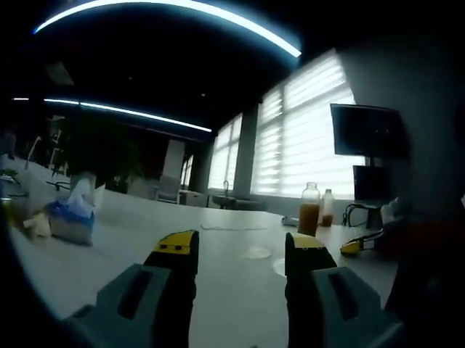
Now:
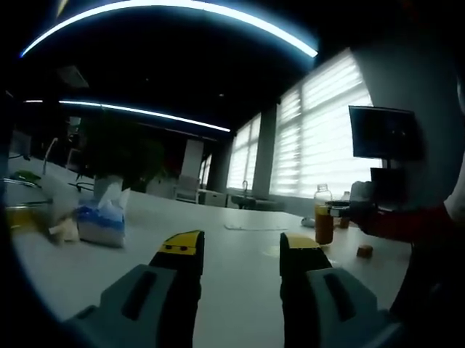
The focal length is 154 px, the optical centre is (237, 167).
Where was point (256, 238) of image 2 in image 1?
[233, 237]
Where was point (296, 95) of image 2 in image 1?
[277, 95]
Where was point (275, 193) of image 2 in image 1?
[256, 192]
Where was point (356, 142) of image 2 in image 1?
[338, 140]
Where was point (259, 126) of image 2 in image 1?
[240, 126]
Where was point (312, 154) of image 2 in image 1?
[293, 154]
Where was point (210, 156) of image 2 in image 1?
[191, 156]
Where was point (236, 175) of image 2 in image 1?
[217, 176]
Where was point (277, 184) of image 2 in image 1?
[258, 184]
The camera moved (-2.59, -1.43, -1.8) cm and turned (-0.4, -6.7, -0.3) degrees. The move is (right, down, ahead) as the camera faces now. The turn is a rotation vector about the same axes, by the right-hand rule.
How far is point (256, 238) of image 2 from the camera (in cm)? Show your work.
In image 1: (233, 237)
Lens distortion: too large to triangulate
Depth ~ 51.3 cm
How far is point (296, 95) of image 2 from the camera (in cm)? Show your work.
In image 1: (277, 95)
Lens distortion: too large to triangulate
Depth ~ 227.6 cm
